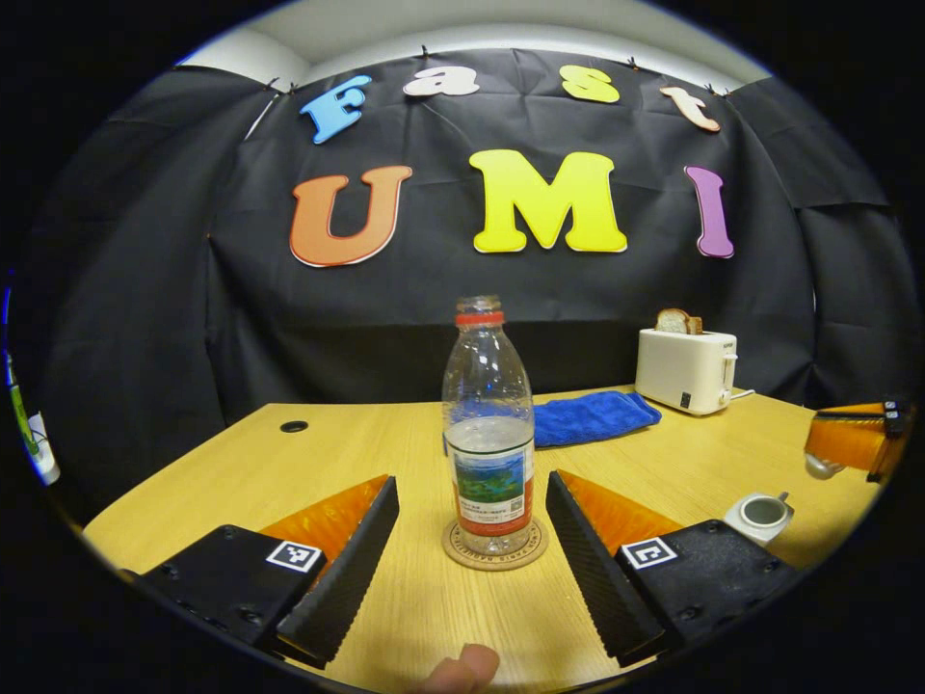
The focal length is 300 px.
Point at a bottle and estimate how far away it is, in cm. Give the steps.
Pixel: (485, 393)
Edges: (444, 427), (533, 423)
Size in pixels = sqrt((533 - 444)^2 + (427 - 423)^2) = 89 px
Physical size: about 5.0 cm
Depth = focal length * physical size / size in pixels = 300 * 5.0 / 89 = 16.9 cm
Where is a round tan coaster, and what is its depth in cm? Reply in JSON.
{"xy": [467, 557], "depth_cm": 16.7}
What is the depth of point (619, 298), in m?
0.555
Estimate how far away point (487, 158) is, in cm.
52.2
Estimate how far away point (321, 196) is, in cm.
52.6
